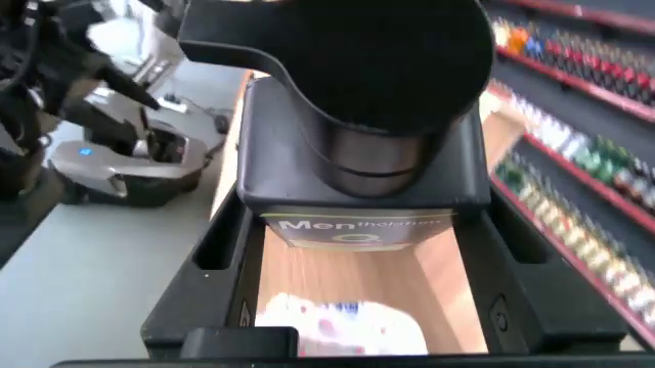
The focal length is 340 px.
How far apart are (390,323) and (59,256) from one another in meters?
1.23

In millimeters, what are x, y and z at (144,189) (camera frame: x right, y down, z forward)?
(-816, 30, 1499)

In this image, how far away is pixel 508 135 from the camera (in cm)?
72.7

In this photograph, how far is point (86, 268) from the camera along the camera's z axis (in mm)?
1201

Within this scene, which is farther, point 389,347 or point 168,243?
point 168,243

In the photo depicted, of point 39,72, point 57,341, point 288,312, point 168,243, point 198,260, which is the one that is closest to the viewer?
point 198,260

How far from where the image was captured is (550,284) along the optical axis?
75 mm

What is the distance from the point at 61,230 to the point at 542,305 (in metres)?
1.61

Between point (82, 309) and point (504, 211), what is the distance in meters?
1.37

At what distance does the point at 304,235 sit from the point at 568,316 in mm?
77

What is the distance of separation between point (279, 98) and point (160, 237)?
1559mm

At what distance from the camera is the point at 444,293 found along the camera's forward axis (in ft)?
2.53

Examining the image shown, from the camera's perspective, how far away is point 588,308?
70 millimetres

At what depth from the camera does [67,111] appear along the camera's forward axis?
0.35 meters

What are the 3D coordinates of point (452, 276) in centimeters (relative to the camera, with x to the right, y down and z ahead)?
(29.2, 21.5, 76.4)

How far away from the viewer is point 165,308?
0.07 m

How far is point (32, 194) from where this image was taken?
1.347 feet

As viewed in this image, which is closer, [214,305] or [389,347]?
[214,305]

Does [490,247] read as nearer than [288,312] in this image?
Yes

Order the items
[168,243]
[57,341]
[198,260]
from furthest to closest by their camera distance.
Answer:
[168,243]
[57,341]
[198,260]

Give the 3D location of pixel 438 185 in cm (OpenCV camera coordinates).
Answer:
(2.9, 0.1, 8.6)

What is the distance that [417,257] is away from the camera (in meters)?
0.89

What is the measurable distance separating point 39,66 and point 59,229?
1239mm
